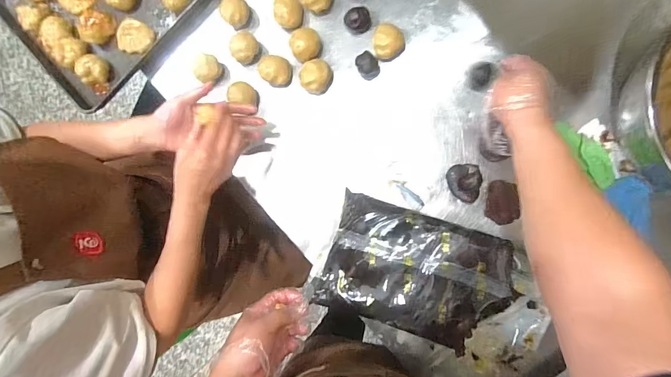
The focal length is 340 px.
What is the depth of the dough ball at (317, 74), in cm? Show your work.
Endpoints: (316, 58), (316, 95)
Actual size: about 6.8 cm
Size in the image = 95 - 58 = 37 px
Depth = focal length * actual size / size in the image = 340 * 6.8 / 37 = 62.5 cm
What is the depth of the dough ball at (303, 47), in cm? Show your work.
Endpoints: (302, 27), (302, 63)
Actual size: about 6.7 cm
Size in the image = 63 - 27 = 36 px
Depth = focal length * actual size / size in the image = 340 * 6.7 / 36 = 63.3 cm
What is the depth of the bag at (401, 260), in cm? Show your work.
Endpoints: (334, 237), (514, 299)
Actual size: about 31.0 cm
Size in the image = sqrt((514 - 334)^2 + (299 - 237)^2) = 190 px
Depth = focal length * actual size / size in the image = 340 * 31.0 / 190 = 55.5 cm
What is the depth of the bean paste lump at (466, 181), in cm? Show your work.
Endpoints: (465, 163), (465, 203)
Actual size: about 7.1 cm
Size in the image = 203 - 163 = 40 px
Depth = focal length * actual size / size in the image = 340 * 7.1 / 40 = 60.4 cm
